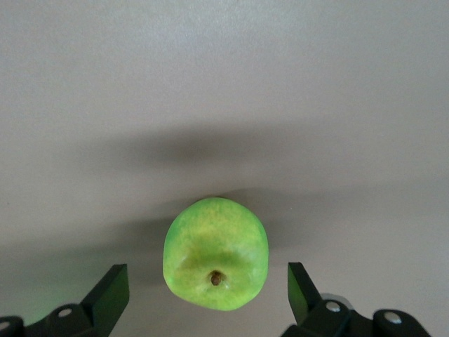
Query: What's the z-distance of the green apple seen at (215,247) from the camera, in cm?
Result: 17.5 cm
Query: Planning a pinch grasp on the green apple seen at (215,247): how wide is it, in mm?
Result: 74 mm
